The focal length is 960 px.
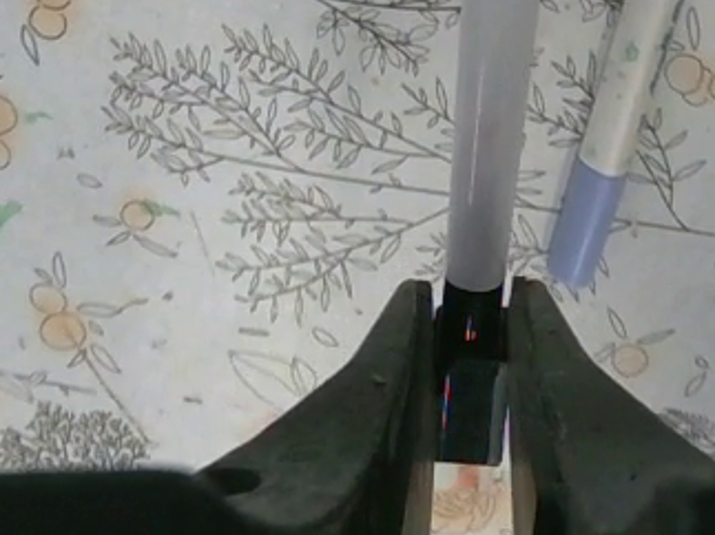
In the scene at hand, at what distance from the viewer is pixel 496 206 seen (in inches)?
5.42

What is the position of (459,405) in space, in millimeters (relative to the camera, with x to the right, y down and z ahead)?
(15, 20, 143)

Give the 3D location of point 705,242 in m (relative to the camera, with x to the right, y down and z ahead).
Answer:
(0.087, -0.006, 0.231)

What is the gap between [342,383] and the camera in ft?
0.333

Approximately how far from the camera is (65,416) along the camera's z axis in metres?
0.283

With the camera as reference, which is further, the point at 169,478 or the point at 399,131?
the point at 399,131

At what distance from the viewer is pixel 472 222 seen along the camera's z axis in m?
0.139

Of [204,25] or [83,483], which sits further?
[204,25]

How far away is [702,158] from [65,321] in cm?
17.2

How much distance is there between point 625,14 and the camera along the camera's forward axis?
0.205m

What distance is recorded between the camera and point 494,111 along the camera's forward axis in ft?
0.426

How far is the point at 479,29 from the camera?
125 mm

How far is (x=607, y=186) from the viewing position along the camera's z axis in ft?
0.722

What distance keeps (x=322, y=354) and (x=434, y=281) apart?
38 mm

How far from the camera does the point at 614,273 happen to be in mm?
238

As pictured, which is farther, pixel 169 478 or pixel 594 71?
pixel 594 71

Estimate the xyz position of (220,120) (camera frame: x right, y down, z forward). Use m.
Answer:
(-0.033, -0.036, 0.239)

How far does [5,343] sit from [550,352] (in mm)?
205

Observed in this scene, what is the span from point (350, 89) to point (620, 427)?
0.515 feet

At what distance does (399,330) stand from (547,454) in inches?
1.55

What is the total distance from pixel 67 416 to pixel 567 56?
0.171 meters
